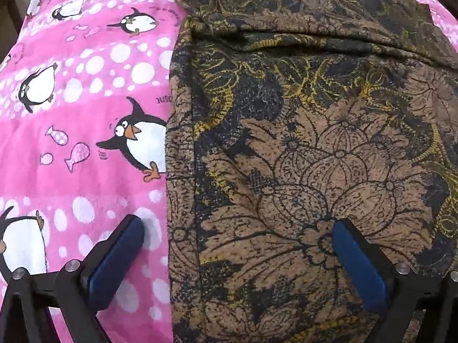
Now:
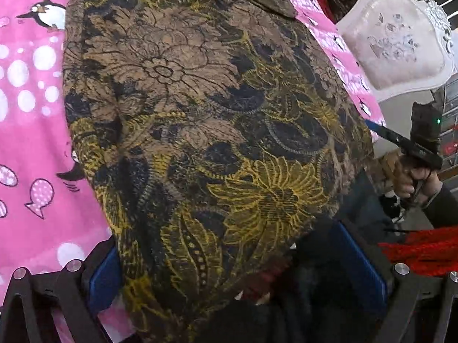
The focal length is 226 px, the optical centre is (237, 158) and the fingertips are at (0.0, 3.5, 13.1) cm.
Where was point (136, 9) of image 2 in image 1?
[284, 115]
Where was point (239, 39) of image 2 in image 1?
[431, 146]
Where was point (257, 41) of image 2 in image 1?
[449, 141]
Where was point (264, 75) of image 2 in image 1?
out of view
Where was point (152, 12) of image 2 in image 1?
[310, 118]
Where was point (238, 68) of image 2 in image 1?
[433, 209]
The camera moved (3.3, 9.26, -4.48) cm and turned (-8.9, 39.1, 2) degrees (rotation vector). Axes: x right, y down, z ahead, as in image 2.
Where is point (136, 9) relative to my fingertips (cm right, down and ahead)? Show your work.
In image 1: (284, 115)
Lens distortion: too large to triangulate
Depth ~ 15.3 cm
Right of the camera ~ -9.0 cm
Down from the camera ~ -13.2 cm
Offset = (right, down, depth) - fingertips = (-9.0, -13.2, 15.3) - (0.0, 3.5, 13.1) = (-9.0, -16.7, 2.2) cm
Is that point where the fingertips would close? no
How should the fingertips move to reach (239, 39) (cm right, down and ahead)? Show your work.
In image 1: (431, 146)
Lens distortion: too large to triangulate
Depth ~ 22.8 cm
Right of the camera ~ 0.2 cm
Down from the camera ~ -13.3 cm
Offset = (right, down, depth) - fingertips = (0.2, -13.3, 22.8) - (0.0, 3.5, 13.1) = (0.2, -16.8, 9.7) cm
Is that point where the fingertips would close? no
